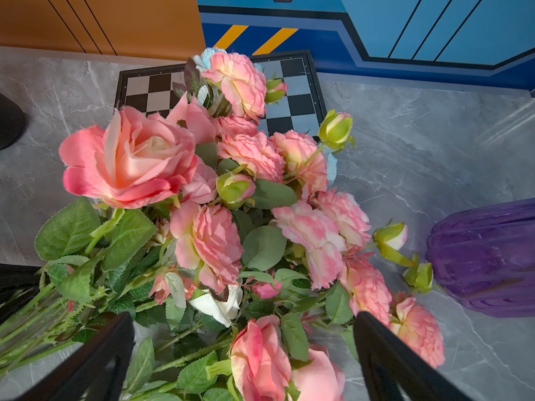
Query: If the vase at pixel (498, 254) and the pink rose at pixel (130, 164) traded places, would the pink rose at pixel (130, 164) then be on the right or left of the vase in the photo?
Result: Right
Query: With only the camera's flash as light, would the pink rose at pixel (130, 164) receive more flash light than the pink bloom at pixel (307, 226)?
Result: Yes
Query: If I drag the pink bloom straight toward the vase, which way does it move in the image, right or left?
Result: Right
Query: Stitching this image onto the left end of a panorama, would the pink rose at pixel (130, 164) sit nearer the stitch line than the far edge?
Result: No
Query: A rope from the camera is just long enough to reach the pink rose at pixel (130, 164). Would it reach the vase too?
Result: No
Query: To lose sight of the checkerboard at pixel (144, 89) as quickly as possible by panning, which way should the camera go, left or right?
Result: Right
